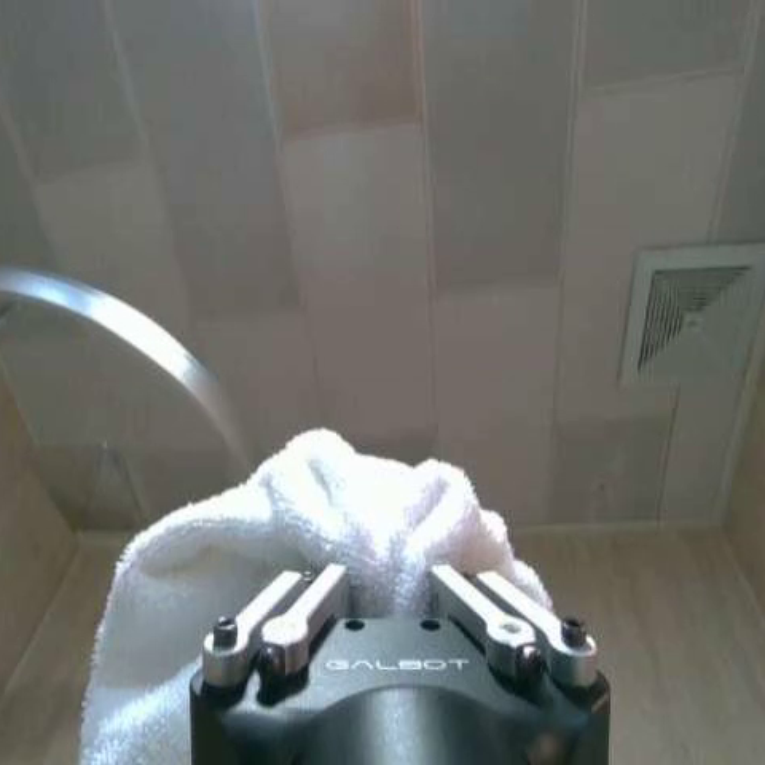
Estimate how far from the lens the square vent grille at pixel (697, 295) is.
47.9 inches

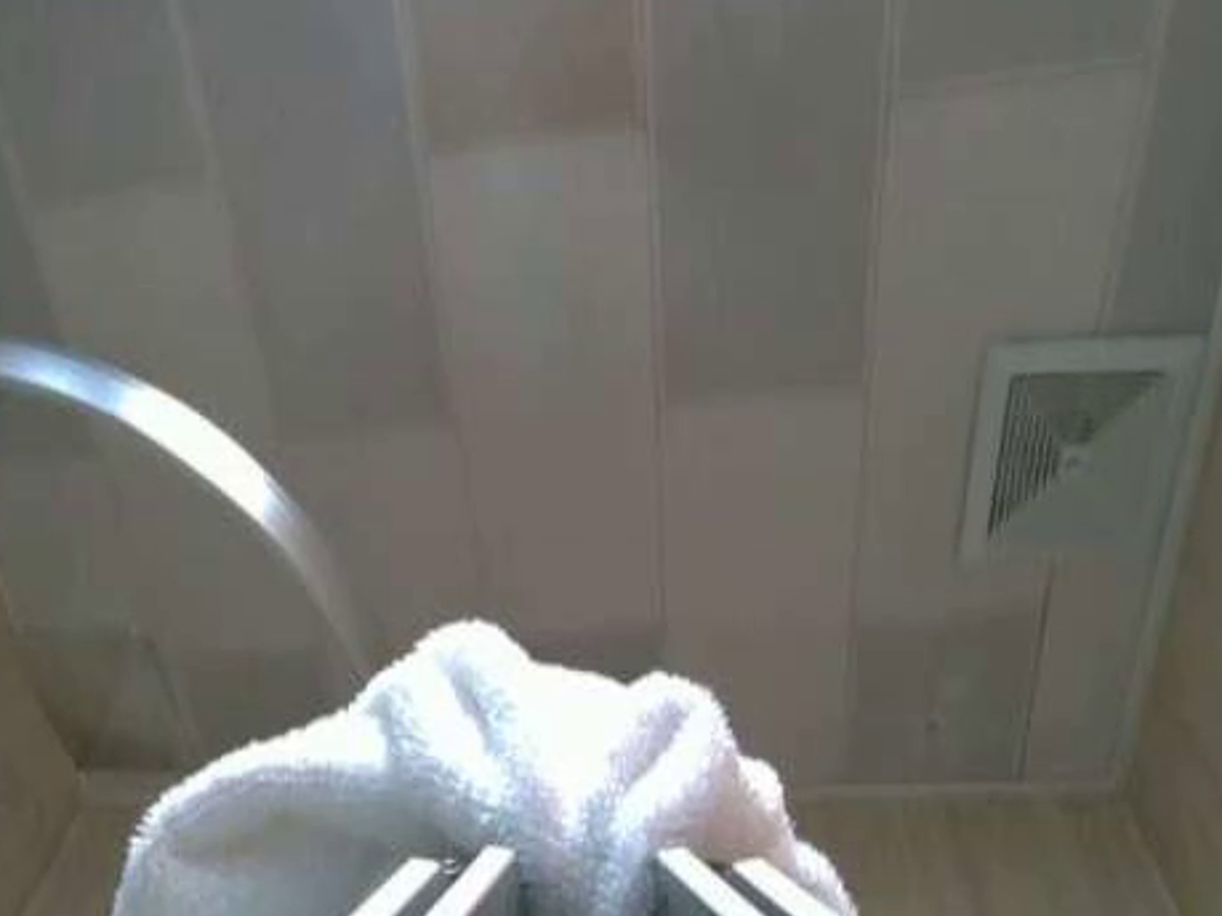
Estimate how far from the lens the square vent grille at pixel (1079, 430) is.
50.6 inches

